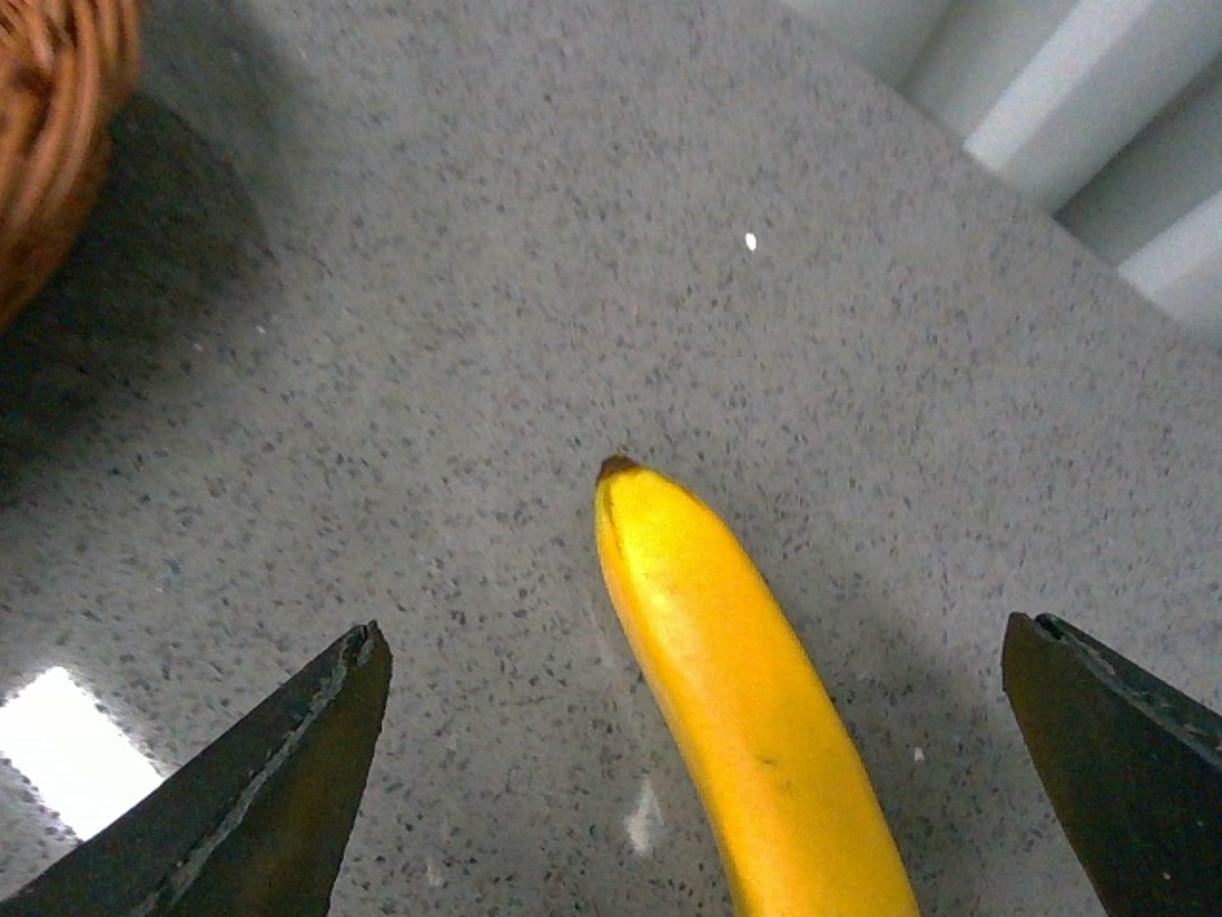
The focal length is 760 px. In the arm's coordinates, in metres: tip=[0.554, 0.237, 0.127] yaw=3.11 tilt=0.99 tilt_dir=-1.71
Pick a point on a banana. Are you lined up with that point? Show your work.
Banana: pixel (736, 690)
Where the gripper would land if it went straight down: (580, 727)
Error right in the image ≈ 0.028 m
Error up in the image ≈ 0.004 m
Image right, in the arm's axes = (cos(yaw), sin(yaw)) = (cos(3.11), sin(3.11)) = (-1.000, 0.032)
Image up, in the arm's axes = (-sin(yaw), cos(yaw)) = (-0.032, -1.000)
Move = error right · image right + error up · image up = 0.028 · (-1.000, 0.032) + 0.004 · (-0.032, -1.000) = (-0.028, -0.003) m
Target = tip + move = (0.554, 0.237) + (-0.028, -0.003) = (0.526, 0.234) m
Distance to move = √((-0.028)² + (-0.003)²) = 0.028 m
Lined up (within 0.02 m)? 0.028 ≥ 0.02, so no
